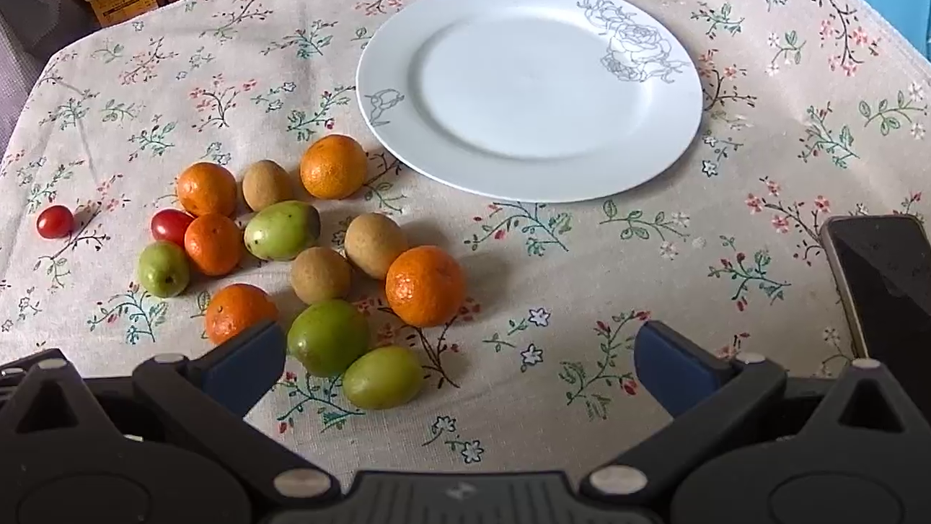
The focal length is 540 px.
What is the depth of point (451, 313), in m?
0.216
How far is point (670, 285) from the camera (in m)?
0.230
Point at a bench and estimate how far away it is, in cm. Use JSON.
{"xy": [792, 162], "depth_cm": 27.0}
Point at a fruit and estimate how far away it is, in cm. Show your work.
Location: (294, 248)
Edges: (282, 201), (282, 261)
Span in the image = 261 - 201 = 60 px
True span ~ 2.8 cm
Distance from the camera = focal length * true span / span in the image = 540 * 2.8 / 60 = 25.2 cm
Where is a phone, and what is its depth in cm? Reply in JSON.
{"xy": [900, 313], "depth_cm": 19.4}
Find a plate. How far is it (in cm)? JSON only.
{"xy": [395, 60], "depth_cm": 32.2}
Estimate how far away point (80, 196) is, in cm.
28.7
